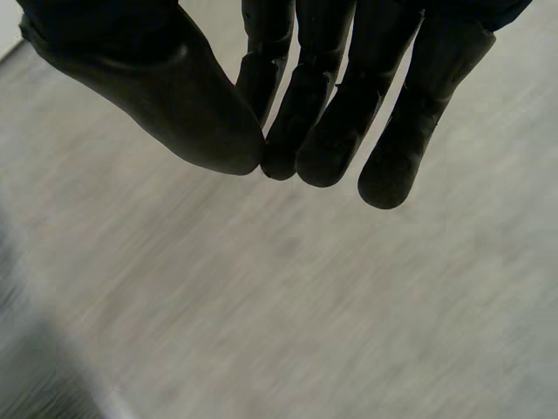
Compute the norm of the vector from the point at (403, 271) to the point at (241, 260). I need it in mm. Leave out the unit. 272
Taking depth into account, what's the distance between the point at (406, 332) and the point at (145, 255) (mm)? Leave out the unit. 466
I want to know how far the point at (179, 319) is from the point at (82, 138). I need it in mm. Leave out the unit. 423
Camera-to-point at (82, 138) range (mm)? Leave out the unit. 702
